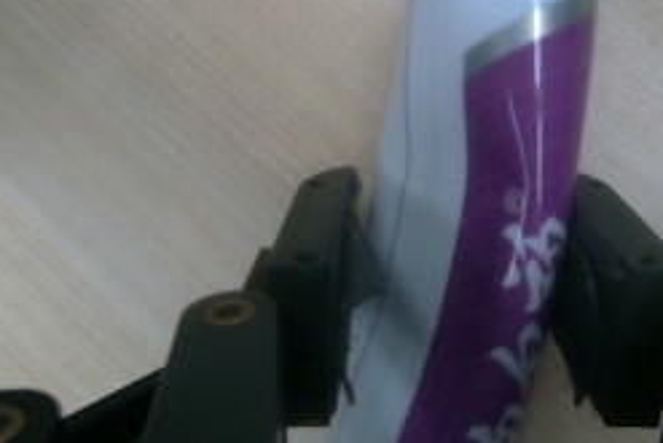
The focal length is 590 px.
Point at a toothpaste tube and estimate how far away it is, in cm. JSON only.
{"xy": [479, 151], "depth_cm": 8.0}
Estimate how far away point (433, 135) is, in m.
0.084
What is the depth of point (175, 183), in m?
0.119
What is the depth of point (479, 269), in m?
0.079
